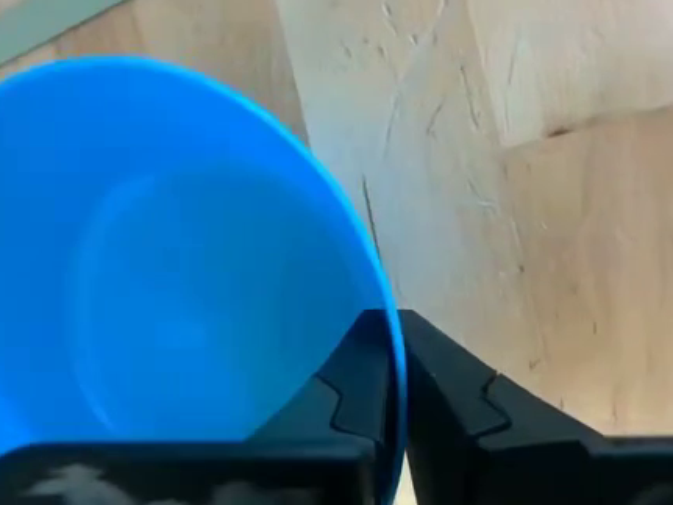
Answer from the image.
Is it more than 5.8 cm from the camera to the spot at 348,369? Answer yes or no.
yes

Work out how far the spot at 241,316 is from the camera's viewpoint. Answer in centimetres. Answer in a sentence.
The spot at 241,316 is at a depth of 14 cm.

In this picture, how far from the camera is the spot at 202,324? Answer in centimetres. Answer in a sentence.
The camera depth at the spot at 202,324 is 14 cm.

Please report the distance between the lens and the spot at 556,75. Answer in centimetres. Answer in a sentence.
Relative to the camera, the spot at 556,75 sits at a depth of 11 cm.

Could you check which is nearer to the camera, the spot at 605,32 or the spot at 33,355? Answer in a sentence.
Of the spot at 605,32 and the spot at 33,355, the shallower in depth is the spot at 605,32.

